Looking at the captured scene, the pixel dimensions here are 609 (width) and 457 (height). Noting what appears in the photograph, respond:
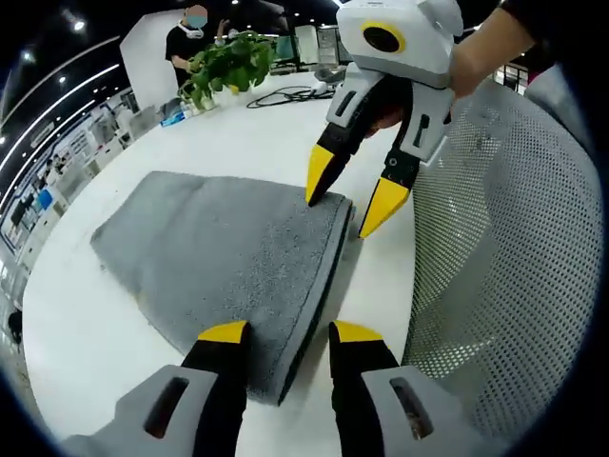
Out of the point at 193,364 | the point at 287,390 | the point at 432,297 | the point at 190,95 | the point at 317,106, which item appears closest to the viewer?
the point at 193,364

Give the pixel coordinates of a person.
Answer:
(195, 38)

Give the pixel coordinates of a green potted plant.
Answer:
(227, 63)

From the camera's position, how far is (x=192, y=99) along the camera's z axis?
0.54 meters

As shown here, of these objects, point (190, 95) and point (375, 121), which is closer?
point (375, 121)

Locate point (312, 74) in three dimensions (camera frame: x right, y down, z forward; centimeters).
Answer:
(10.3, -111.6, 111.6)

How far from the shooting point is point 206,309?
128 millimetres

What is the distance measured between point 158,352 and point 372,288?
0.19m

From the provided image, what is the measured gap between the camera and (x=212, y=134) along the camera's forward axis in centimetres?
42.6

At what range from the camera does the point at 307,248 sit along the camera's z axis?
15.0cm

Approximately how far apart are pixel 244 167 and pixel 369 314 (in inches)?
10.05

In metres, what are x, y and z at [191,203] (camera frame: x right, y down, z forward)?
(-0.122, -0.033, 0.207)

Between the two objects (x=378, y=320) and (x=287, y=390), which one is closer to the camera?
(x=287, y=390)

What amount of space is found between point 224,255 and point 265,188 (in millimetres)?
81

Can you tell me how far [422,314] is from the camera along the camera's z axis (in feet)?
0.39

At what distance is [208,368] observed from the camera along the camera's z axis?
60 mm

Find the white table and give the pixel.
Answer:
(86,333)

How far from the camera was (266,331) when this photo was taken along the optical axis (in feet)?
0.37

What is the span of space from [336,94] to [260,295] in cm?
17.0

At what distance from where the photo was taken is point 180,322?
12.3 cm

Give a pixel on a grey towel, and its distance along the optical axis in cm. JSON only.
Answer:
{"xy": [219, 247], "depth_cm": 16.4}
